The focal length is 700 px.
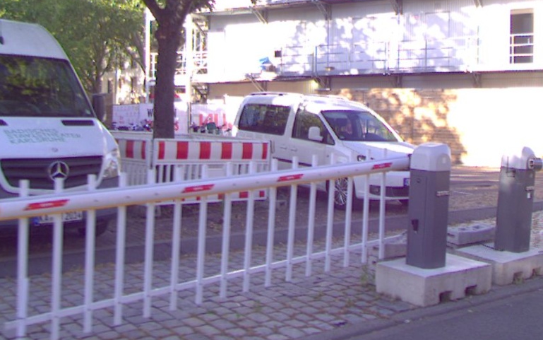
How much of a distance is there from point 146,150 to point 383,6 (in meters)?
18.1

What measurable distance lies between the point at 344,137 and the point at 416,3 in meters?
13.7

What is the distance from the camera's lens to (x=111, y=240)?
8270 mm

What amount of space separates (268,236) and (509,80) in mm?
17308

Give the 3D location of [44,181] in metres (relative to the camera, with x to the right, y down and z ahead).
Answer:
(-2.30, 0.10, 7.26)

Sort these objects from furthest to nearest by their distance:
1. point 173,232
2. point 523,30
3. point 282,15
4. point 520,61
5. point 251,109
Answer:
point 282,15 > point 523,30 > point 520,61 > point 251,109 > point 173,232

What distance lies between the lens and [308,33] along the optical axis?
27.9 meters

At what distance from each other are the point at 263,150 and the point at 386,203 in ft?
15.9

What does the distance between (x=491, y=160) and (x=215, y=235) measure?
639 inches

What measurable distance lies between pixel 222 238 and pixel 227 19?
73.9 ft

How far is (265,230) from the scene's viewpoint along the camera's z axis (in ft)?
30.7

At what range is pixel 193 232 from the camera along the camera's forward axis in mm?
8932

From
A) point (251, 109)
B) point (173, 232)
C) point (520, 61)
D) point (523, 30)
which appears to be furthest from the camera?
point (523, 30)

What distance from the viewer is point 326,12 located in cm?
2727

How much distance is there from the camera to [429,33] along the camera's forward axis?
2511cm

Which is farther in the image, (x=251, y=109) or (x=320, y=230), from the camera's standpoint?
(x=251, y=109)

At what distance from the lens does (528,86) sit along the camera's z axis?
21956mm

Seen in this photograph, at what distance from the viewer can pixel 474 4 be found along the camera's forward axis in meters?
24.2

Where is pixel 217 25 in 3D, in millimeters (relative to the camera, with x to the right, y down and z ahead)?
(-2300, -6043, 30313)

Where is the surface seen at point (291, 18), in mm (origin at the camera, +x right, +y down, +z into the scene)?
(860, -5944, 28235)

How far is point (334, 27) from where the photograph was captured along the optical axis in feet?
89.3

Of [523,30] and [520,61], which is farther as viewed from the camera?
[523,30]
